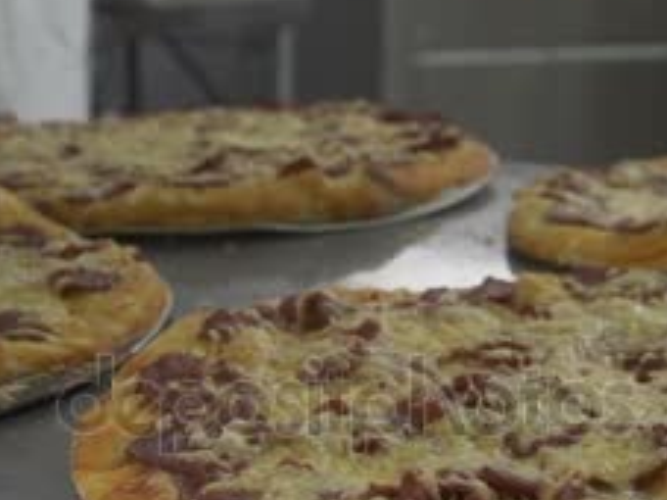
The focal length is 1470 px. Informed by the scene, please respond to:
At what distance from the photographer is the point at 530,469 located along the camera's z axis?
3.14 ft

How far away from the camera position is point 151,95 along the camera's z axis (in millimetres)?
4938

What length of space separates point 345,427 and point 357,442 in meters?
0.03

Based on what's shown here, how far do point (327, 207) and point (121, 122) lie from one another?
560 mm

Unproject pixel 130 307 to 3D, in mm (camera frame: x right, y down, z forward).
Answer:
(-181, 51, 1319)

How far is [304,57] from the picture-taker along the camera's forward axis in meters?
5.19

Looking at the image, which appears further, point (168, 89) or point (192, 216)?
point (168, 89)

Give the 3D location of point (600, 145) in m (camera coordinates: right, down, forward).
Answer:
(0.94, -0.37, 5.13)

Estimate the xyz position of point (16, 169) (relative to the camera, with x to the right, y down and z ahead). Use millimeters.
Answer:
(-395, -101, 1835)

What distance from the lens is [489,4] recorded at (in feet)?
15.8

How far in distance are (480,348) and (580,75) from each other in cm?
394

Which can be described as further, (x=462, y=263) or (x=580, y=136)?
(x=580, y=136)

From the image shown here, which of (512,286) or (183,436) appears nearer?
(183,436)

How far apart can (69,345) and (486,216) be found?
2.40ft

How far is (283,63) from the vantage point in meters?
3.99

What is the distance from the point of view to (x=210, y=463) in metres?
0.97

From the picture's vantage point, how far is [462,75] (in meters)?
4.86

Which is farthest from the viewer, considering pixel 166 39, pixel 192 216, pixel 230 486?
pixel 166 39

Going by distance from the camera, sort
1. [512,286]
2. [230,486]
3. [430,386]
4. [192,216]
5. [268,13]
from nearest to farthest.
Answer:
[230,486] < [430,386] < [512,286] < [192,216] < [268,13]

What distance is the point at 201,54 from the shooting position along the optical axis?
4789 millimetres

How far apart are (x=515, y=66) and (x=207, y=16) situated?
69.8 inches

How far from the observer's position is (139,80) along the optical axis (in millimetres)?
4789

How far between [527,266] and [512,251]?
48 millimetres
